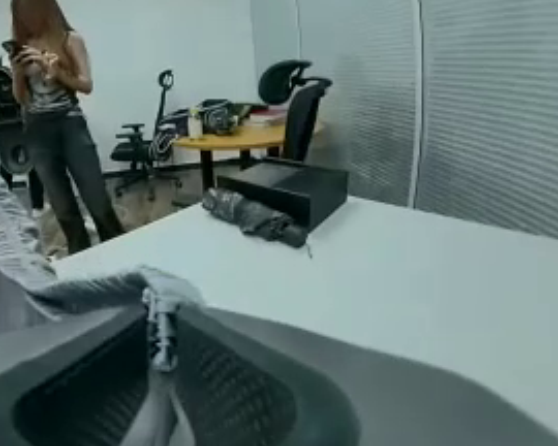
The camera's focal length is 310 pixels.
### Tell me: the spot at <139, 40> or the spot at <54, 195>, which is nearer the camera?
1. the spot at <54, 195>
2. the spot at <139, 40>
1. the spot at <54, 195>

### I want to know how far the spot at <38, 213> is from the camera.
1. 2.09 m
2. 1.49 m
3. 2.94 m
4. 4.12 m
1. 2.09 m

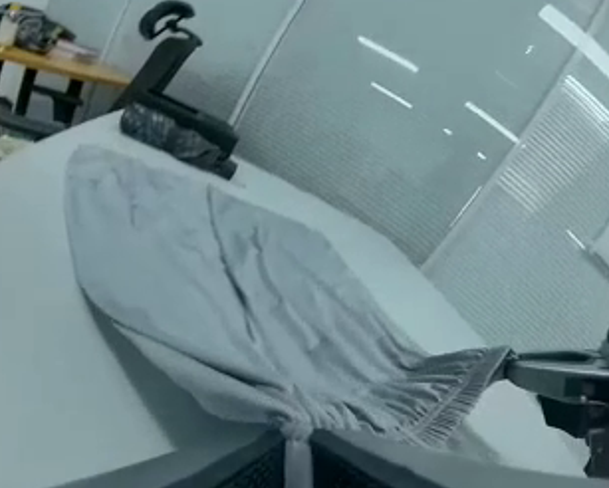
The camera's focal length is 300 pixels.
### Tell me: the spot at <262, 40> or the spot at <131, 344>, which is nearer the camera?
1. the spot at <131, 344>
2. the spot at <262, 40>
1. the spot at <131, 344>

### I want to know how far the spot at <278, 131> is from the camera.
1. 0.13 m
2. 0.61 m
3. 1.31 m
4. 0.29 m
3. 1.31 m

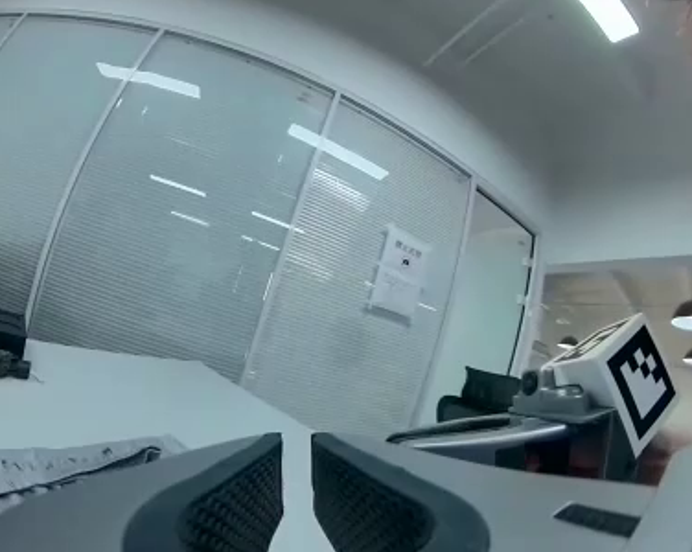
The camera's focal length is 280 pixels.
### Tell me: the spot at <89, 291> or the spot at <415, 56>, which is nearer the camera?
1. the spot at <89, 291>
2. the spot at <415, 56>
1. the spot at <89, 291>

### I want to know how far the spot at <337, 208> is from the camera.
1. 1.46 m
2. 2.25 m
1. 1.46 m

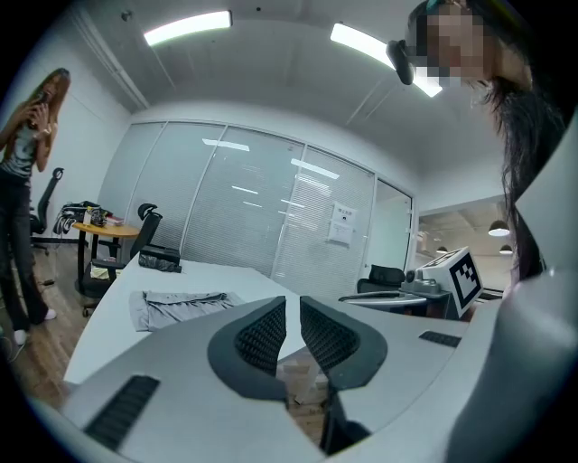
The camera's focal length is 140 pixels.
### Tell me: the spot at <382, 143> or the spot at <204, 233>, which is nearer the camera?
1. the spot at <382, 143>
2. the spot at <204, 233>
2. the spot at <204, 233>

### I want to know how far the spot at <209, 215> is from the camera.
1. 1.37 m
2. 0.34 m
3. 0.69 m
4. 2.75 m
1. 1.37 m

